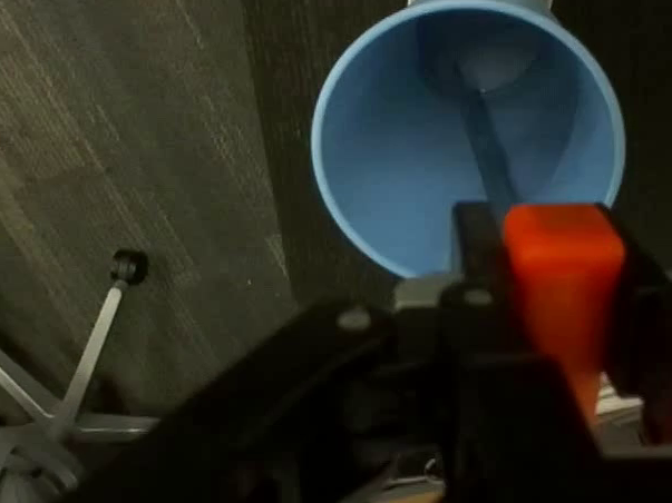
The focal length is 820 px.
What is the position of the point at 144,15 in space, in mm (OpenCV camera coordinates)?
(-288, -360, 1261)

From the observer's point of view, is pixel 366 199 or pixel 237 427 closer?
pixel 237 427

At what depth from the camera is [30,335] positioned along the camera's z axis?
1630mm

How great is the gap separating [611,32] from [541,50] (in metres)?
0.041

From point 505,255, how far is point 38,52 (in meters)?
1.328

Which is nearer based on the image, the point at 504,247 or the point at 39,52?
the point at 504,247

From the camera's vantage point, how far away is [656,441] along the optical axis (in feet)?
0.398

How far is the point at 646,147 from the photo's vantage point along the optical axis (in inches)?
15.33

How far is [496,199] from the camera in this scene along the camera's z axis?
28.9cm

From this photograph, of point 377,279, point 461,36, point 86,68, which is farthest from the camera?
point 86,68

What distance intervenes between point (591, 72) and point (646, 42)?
0.194 meters

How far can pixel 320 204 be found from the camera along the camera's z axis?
0.434 metres

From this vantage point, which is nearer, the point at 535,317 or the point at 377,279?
the point at 535,317

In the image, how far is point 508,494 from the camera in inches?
2.99

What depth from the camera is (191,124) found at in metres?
1.337

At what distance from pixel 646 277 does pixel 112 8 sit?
1256 mm

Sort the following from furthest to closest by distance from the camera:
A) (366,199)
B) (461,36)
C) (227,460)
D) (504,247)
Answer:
(461,36)
(366,199)
(504,247)
(227,460)

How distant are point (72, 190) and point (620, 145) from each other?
53.15 inches

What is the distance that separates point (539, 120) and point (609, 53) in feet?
0.270

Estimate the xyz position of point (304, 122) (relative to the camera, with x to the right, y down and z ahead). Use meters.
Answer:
(-0.015, -0.065, 0.415)

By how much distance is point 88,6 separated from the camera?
1.273 meters

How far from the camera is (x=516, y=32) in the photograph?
0.355 metres

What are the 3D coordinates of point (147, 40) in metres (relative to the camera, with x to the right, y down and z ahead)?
(-0.287, -0.326, 1.282)
